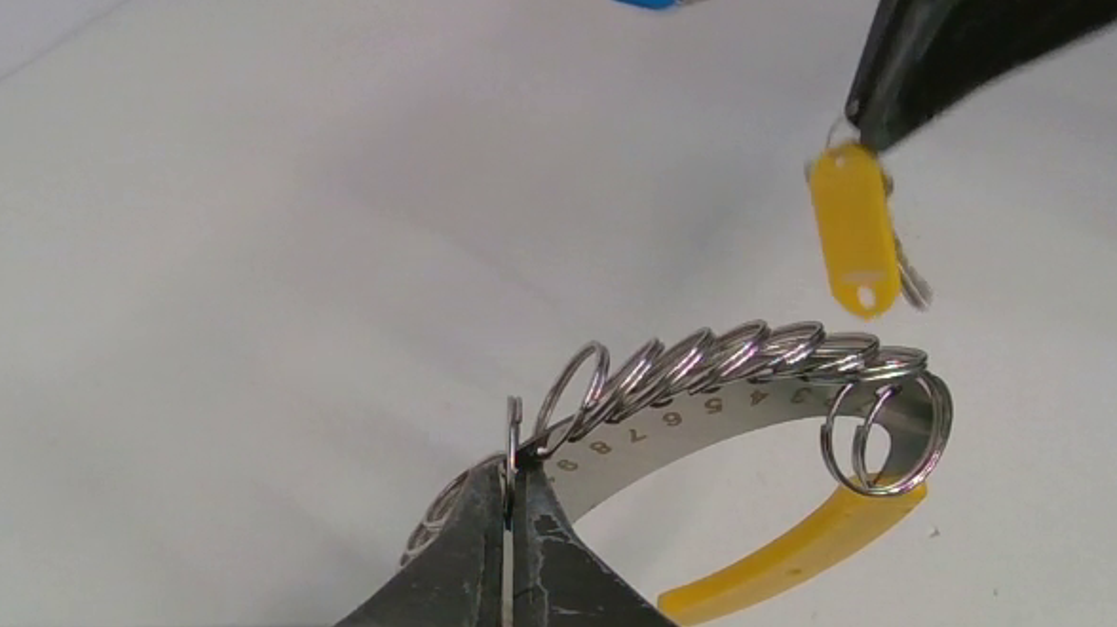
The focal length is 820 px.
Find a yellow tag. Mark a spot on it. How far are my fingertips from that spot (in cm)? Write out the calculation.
Where the fingertips would meet: pixel (510, 490), depth: about 14.9 cm
Yellow tag: pixel (848, 173), depth: about 22.0 cm
Ahead = object depth - fingertip depth = 22.0 - 14.9 = 7.1 cm
Right of the fingertips: about 9.0 cm
Down from the fingertips: about -7.7 cm
Distance = sqrt(ahead^2 + right^2 + down^2) = sqrt(7.1^2 + 9.0^2 + (-7.7)^2) = 13.8 cm
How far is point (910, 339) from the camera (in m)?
0.350
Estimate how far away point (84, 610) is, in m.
0.317
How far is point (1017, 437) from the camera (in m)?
0.317
